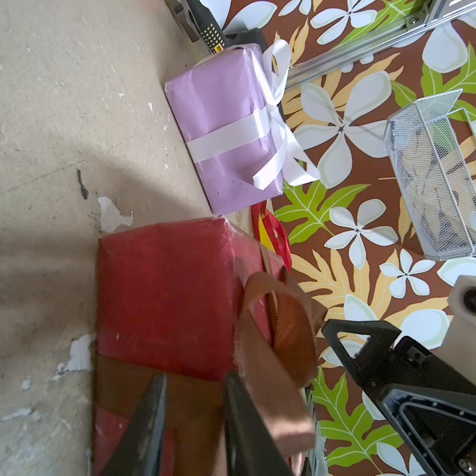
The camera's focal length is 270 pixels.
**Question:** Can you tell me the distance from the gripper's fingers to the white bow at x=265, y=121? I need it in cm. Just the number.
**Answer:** 22.4

